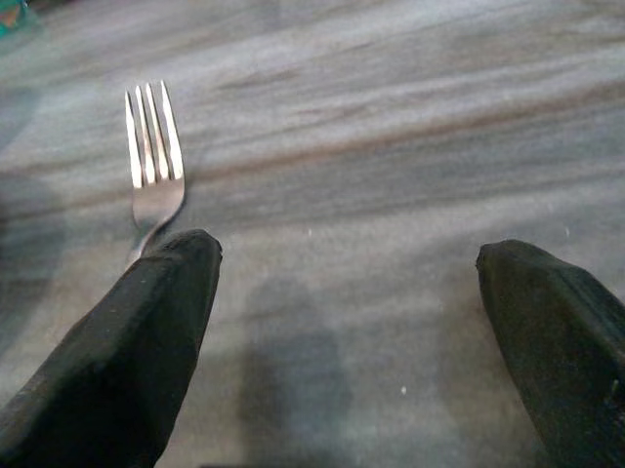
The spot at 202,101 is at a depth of 20 cm.
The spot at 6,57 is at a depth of 33 cm.
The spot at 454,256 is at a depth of 11 cm.
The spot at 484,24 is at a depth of 19 cm.
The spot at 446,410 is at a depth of 9 cm.
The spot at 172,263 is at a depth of 7 cm.
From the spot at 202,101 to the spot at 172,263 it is 15 cm.
